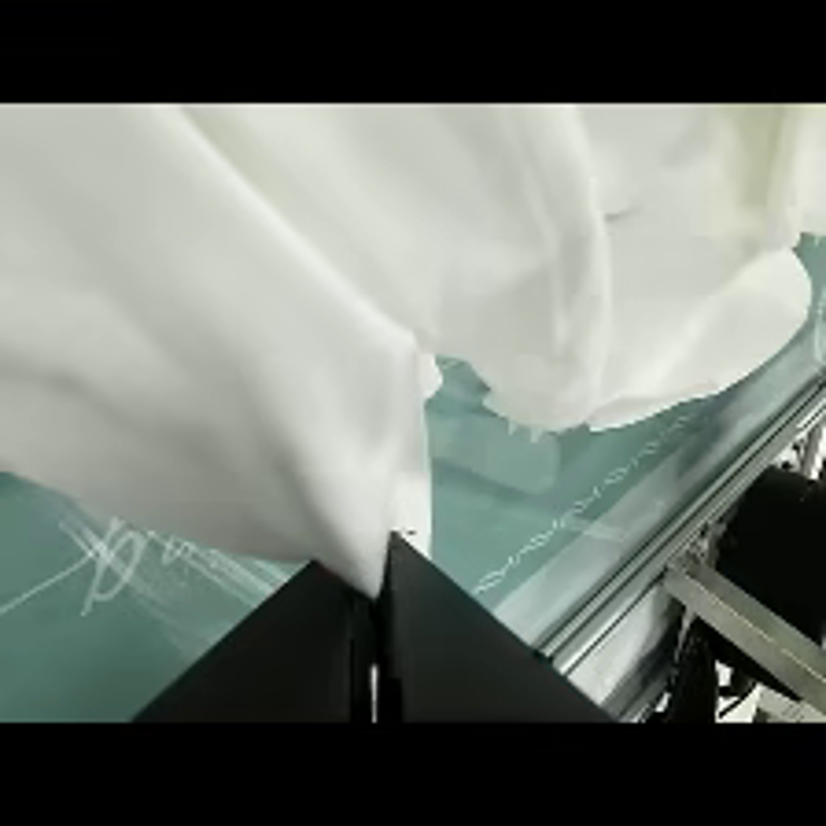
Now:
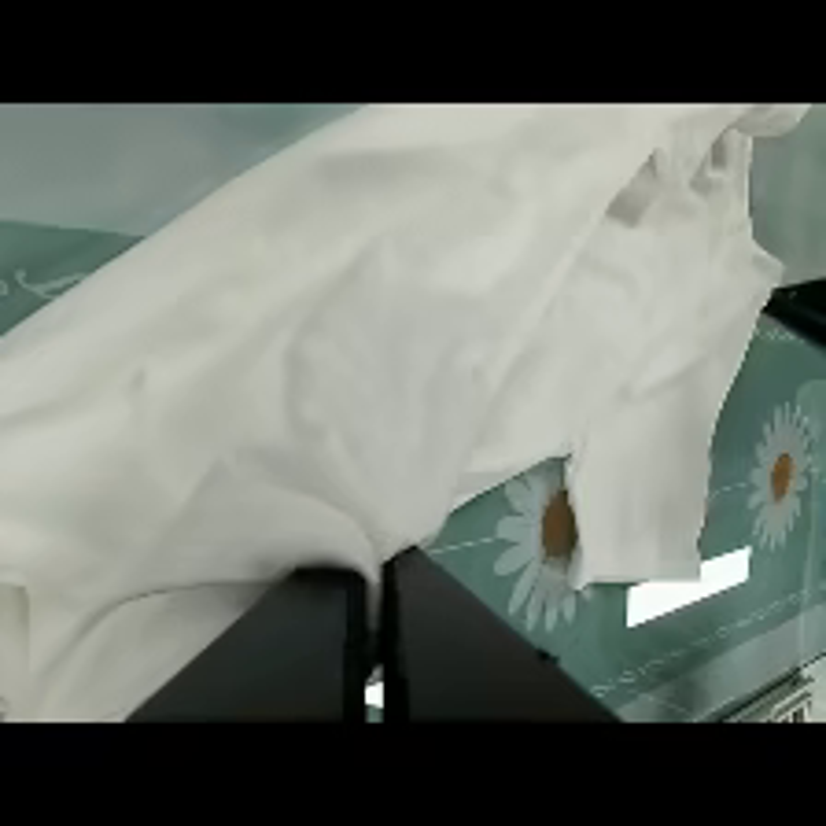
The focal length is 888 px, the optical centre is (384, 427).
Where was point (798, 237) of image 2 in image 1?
out of view
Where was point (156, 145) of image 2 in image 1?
out of view
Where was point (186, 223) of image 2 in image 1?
out of view
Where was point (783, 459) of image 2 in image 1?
out of view
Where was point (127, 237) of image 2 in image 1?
out of view
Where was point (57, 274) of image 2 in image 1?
out of view
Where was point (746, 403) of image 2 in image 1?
out of view
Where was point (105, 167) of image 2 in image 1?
out of view
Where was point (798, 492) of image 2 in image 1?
out of view
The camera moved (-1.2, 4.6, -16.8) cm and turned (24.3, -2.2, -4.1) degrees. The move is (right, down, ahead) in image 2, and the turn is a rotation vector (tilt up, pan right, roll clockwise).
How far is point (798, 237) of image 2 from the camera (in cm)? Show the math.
Match in image 1: out of view, so can't triangulate
Estimated depth ~ 69.2 cm
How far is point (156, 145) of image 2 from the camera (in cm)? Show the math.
Match in image 1: out of view, so can't triangulate
Estimated depth ~ 30.1 cm
